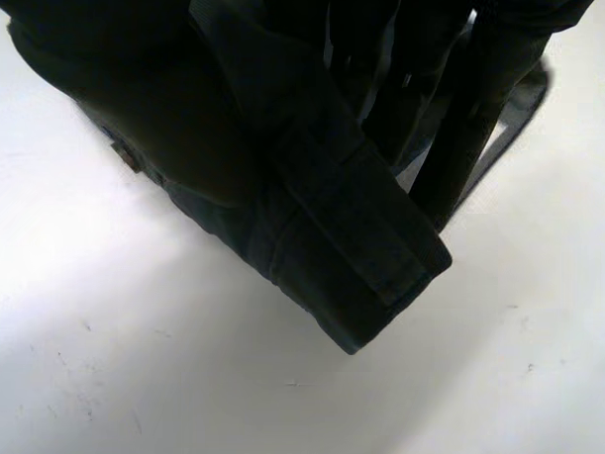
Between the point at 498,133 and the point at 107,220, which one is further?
the point at 498,133

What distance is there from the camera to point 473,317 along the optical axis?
0.719ft

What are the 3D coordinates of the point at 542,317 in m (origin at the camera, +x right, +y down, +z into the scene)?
(0.144, 0.054, 0.231)

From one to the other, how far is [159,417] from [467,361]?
0.154 m

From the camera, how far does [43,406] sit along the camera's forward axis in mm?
154

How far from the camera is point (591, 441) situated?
0.203 metres

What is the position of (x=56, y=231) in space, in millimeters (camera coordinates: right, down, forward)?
(-117, 2, 185)

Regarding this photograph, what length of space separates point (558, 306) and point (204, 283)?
0.699 feet

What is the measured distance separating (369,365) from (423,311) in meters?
0.045

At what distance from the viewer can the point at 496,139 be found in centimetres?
29.6

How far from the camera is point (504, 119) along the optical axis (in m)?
0.310

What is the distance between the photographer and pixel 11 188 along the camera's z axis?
0.188 meters

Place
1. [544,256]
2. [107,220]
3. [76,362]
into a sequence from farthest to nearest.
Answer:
[544,256] > [107,220] > [76,362]

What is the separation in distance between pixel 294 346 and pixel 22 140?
174 millimetres

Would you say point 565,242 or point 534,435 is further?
point 565,242

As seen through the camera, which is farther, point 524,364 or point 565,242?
point 565,242

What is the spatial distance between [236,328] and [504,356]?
0.147 metres

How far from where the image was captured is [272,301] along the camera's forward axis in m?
0.194

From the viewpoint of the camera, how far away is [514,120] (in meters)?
0.313

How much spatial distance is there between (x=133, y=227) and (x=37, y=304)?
0.052 m

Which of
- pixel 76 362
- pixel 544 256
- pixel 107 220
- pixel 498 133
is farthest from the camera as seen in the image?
pixel 498 133

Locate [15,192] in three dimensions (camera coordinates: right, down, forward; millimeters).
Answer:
(-139, -17, 187)

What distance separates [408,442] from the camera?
0.180 metres
